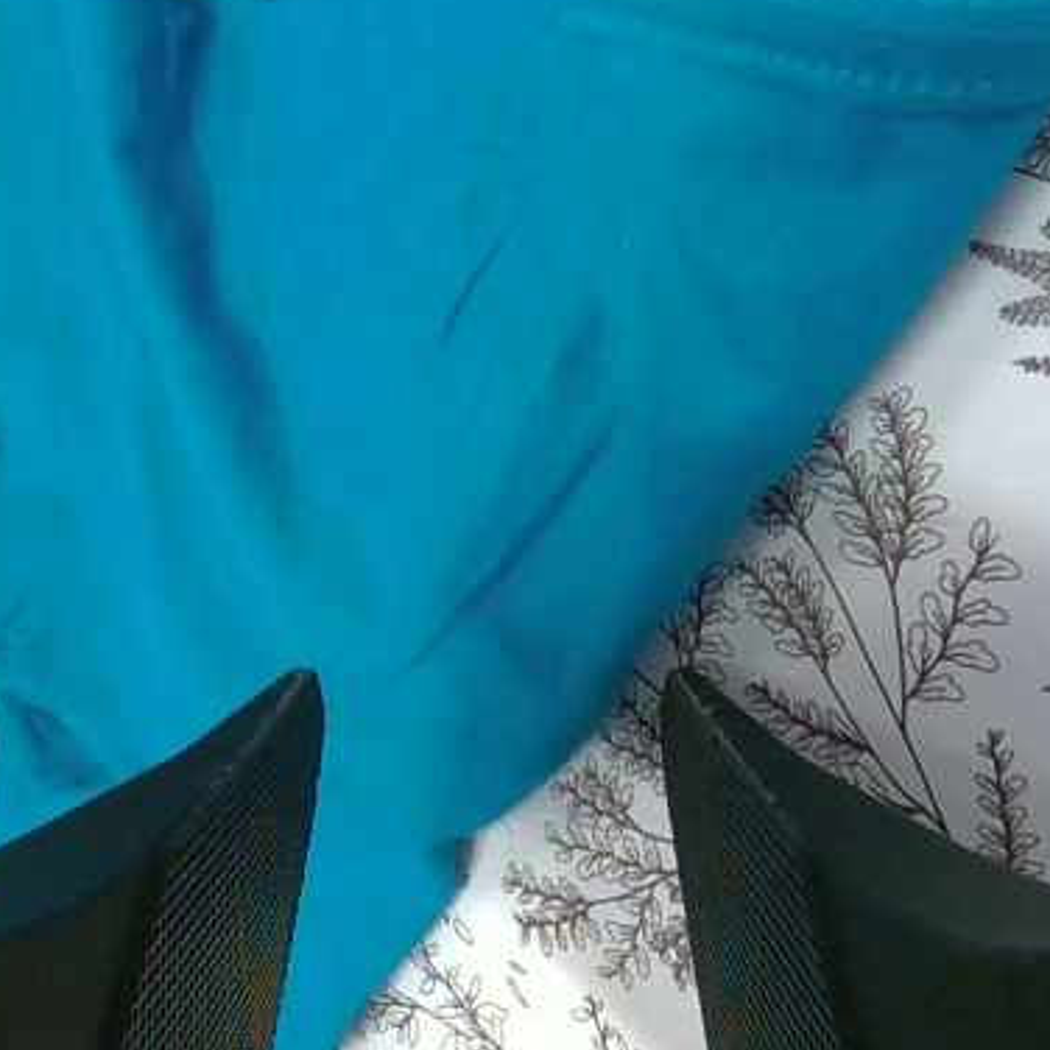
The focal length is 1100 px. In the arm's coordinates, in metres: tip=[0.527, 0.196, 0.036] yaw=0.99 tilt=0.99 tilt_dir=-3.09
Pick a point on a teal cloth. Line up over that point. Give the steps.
Teal cloth: at (397, 244)
Where the gripper would land: (545, 677)
Error right in the image ≈ -0.026 m
Error up in the image ≈ 0.062 m
Image right, in the arm's axes = (cos(yaw), sin(yaw)) = (cos(0.99), sin(0.99)) = (0.549, 0.836)
Image up, in the arm's axes = (-sin(yaw), cos(yaw)) = (-0.836, 0.549)
Move = error right × image right + error up × image up = -0.026 × (0.549, 0.836) + 0.062 × (-0.836, 0.549) = (-0.066, 0.012) m
Goal = tip + move = (0.527, 0.196) + (-0.066, 0.012) = (0.461, 0.208) m
Length of the move = √((-0.066)² + 0.012²) = 0.067 m
Already lined up (within 0.02 m)? 0.067 ≥ 0.02, so no
